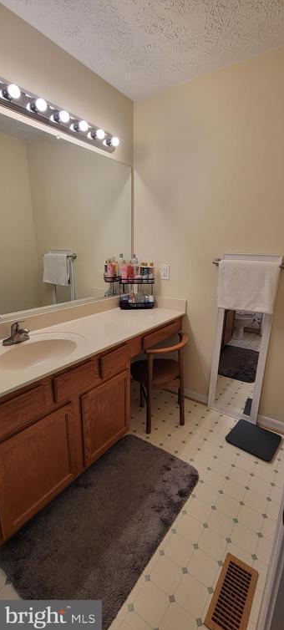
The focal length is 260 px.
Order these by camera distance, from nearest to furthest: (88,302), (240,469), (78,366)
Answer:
(78,366) < (240,469) < (88,302)

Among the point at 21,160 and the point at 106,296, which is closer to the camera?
the point at 21,160

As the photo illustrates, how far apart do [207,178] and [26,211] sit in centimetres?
122

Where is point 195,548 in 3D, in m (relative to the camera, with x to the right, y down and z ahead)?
(0.24, 1.03, 1.15)

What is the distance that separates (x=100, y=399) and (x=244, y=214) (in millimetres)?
1476

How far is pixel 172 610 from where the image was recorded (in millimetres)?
963

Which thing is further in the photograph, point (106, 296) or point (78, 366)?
point (106, 296)

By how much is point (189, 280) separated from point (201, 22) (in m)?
1.42

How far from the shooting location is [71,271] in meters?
1.81

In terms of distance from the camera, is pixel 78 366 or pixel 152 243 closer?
pixel 78 366

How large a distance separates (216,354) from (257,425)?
0.59 meters

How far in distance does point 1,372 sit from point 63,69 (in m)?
1.72

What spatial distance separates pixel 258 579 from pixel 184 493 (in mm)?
436

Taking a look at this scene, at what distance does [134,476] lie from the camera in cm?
149

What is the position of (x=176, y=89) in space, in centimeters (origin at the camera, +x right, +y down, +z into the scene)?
(24, -159, 181)

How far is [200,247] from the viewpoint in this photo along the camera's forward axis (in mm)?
1925

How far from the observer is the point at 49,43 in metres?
1.41

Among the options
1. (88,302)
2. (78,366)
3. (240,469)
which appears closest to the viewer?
(78,366)

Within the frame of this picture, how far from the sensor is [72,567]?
1073mm

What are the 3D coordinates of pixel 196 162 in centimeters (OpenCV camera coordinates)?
(39, -108, 182)

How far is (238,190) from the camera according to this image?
5.56ft

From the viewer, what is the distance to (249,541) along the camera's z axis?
1179mm

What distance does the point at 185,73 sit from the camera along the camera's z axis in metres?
1.68
